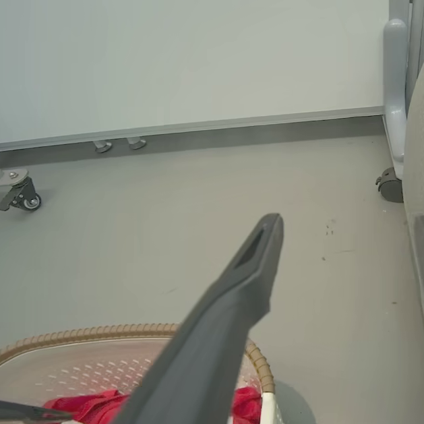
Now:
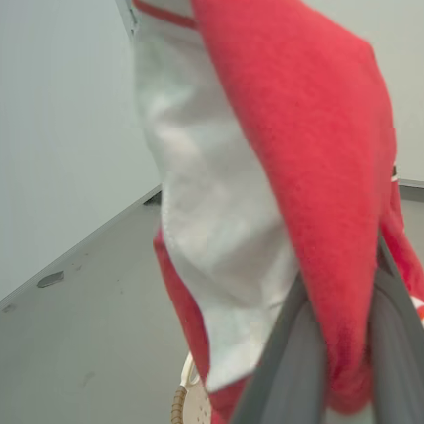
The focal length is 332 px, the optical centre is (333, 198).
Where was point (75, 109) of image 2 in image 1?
out of view
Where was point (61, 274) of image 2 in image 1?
out of view
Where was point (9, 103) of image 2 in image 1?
out of view
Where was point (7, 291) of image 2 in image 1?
out of view
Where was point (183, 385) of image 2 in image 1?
out of view
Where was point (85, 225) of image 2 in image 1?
out of view
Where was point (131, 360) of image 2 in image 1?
out of view
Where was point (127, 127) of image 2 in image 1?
out of view
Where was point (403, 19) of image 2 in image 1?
out of view
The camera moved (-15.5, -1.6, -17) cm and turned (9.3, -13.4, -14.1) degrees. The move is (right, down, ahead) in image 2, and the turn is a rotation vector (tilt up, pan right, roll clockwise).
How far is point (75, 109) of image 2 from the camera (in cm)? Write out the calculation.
Match in image 1: out of view, so can't triangulate
Depth ≈ 69.5 cm
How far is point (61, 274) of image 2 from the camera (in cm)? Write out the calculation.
Match in image 1: out of view, so can't triangulate
Depth ≈ 79.6 cm
